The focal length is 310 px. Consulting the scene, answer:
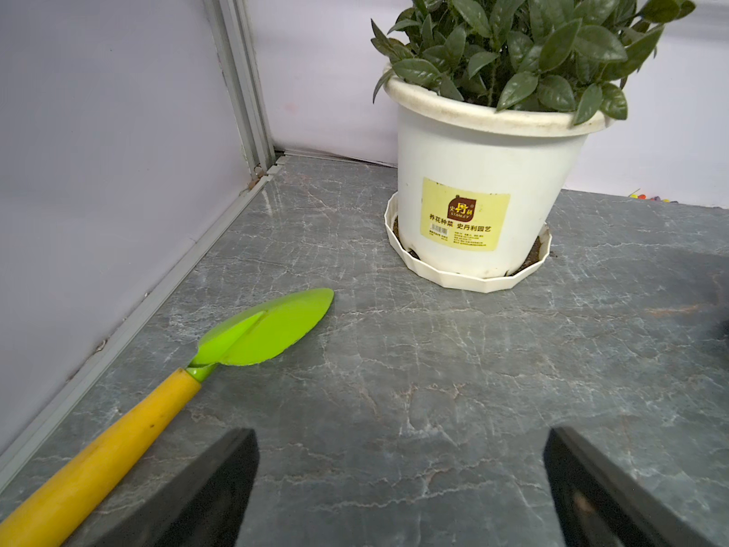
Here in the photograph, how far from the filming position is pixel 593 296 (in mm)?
260

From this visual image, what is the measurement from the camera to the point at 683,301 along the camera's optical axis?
25.1 cm

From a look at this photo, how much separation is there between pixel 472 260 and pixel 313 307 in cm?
13.2

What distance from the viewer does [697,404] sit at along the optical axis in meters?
0.192

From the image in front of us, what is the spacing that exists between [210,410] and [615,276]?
1.169 feet

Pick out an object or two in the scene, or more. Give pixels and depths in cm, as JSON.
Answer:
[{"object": "green trowel", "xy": [263, 332], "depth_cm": 21.9}, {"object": "potted plant", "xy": [474, 188], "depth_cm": 20.3}]

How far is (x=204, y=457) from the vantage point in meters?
0.081

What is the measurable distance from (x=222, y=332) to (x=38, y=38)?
0.216m

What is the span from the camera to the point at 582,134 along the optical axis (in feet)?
0.542

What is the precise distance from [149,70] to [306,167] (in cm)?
17.9

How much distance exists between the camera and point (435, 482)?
0.173 meters

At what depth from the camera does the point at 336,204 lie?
1.198 feet

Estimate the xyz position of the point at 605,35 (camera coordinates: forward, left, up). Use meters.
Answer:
(0.136, -0.117, 0.108)

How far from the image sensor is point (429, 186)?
0.222m

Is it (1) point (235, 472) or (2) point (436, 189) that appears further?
(2) point (436, 189)

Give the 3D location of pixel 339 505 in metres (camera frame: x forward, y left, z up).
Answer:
(0.169, 0.013, -0.117)

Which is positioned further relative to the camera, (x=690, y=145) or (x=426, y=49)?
(x=690, y=145)

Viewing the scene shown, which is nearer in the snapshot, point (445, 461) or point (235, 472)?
point (235, 472)
